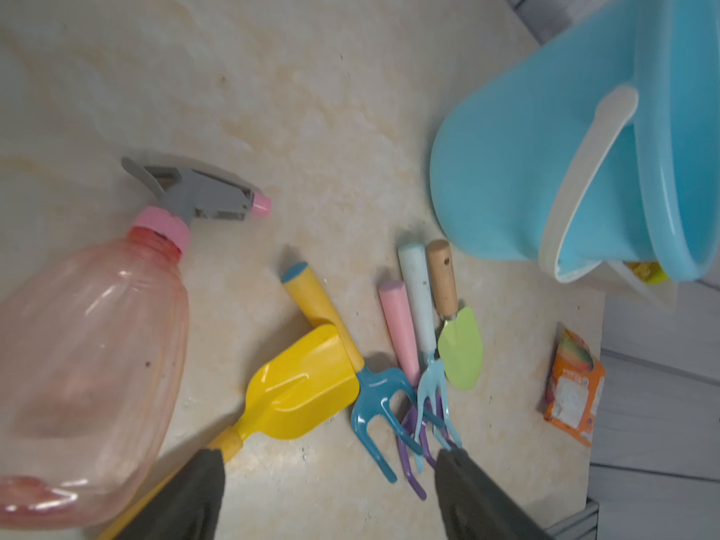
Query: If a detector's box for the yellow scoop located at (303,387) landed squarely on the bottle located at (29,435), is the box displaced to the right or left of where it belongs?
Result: left
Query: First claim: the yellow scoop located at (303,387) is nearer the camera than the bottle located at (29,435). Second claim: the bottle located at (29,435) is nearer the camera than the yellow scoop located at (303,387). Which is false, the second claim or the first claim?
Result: the first claim
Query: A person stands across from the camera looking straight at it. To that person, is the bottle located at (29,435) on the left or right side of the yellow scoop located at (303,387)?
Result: right
